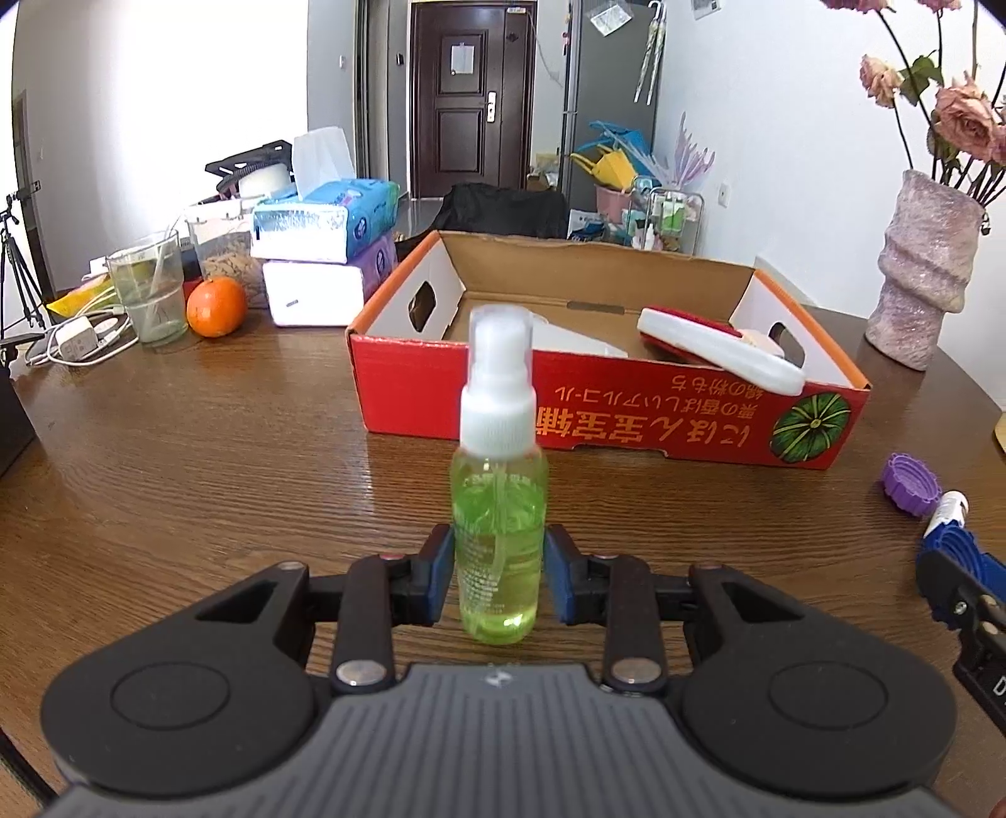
### Locate the green bottle in 3D relative to the camera. Output x, y, z in centimetres, where the axes are x right, y down, z forward.
[-0.1, 1.4, 13.3]

